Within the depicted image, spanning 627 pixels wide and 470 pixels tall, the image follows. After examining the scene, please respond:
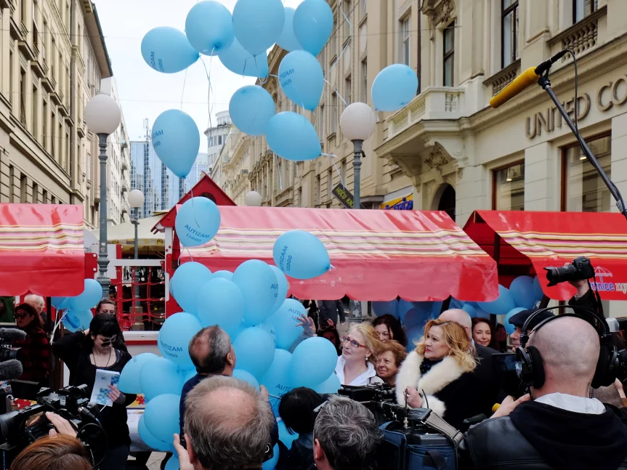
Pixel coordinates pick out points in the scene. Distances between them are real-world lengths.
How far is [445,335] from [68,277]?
12.0 feet

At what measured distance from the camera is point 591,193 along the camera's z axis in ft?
34.3

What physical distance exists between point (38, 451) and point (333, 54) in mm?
24021

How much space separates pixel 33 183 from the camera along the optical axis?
22547mm

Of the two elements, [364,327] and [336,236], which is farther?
[336,236]

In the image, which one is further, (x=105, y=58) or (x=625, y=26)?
(x=105, y=58)

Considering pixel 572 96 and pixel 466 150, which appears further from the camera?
pixel 466 150

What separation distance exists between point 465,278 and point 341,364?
226 centimetres

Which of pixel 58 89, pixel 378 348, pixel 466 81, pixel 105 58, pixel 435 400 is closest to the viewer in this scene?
pixel 435 400

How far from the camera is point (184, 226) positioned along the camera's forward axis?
462 centimetres

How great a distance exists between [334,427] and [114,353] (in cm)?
258

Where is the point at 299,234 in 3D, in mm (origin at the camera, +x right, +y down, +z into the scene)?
(-106, -6, 4628)

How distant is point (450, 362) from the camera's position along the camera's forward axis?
372 cm

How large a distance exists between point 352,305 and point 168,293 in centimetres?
256

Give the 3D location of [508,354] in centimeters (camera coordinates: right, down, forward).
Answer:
(72, 44, 227)

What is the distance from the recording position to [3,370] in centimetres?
315

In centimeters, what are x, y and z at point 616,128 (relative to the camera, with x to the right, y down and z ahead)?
(469, -166, 945)

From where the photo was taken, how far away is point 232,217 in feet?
23.1

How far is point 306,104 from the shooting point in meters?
5.04

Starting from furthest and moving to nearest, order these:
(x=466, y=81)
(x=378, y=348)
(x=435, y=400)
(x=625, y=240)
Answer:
(x=466, y=81) > (x=625, y=240) > (x=378, y=348) > (x=435, y=400)

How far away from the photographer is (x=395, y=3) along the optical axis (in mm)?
18602

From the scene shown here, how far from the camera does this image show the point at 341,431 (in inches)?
91.2

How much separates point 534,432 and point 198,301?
2.43 meters
